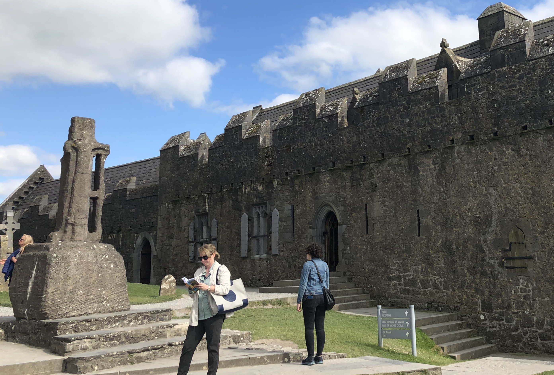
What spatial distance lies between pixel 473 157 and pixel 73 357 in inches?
398

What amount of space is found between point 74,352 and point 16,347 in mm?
1175

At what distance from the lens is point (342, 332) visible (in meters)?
9.82

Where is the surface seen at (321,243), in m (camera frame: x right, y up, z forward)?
(1.36, -1.71, 16.31)

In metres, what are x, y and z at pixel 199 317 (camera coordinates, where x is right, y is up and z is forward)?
(-0.81, -1.35, 5.60)

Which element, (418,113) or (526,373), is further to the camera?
(418,113)

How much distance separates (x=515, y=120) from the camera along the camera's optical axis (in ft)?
40.2

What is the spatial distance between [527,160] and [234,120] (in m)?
10.7

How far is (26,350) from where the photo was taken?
6801 millimetres

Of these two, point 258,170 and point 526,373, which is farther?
point 258,170

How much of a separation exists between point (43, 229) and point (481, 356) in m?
21.0

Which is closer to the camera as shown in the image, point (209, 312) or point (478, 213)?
point (209, 312)

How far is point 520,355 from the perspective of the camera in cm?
1136

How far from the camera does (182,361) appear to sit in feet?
17.8

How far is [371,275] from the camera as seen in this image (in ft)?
48.1

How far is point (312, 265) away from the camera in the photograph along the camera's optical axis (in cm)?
731

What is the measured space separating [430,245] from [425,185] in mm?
1531

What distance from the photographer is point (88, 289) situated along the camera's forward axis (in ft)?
25.5

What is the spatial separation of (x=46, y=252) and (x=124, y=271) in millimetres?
1326

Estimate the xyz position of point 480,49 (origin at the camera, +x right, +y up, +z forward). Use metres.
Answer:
(6.13, 4.17, 16.23)

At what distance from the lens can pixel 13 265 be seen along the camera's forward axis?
9.41 m

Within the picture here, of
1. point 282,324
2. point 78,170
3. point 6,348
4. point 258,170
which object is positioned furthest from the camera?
point 258,170

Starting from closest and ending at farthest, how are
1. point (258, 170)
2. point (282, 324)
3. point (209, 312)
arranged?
point (209, 312)
point (282, 324)
point (258, 170)
